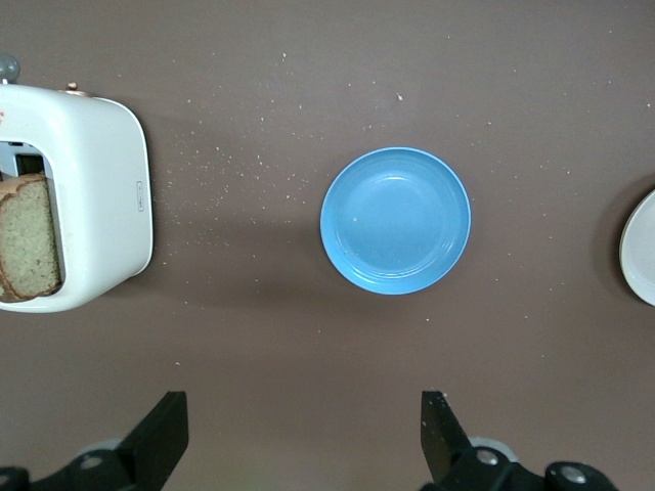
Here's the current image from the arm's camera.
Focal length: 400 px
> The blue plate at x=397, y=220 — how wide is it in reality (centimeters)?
20.0 cm
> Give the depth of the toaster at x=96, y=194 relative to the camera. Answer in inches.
15.7 in
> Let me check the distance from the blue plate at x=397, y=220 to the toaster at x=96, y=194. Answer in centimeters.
35.7 cm
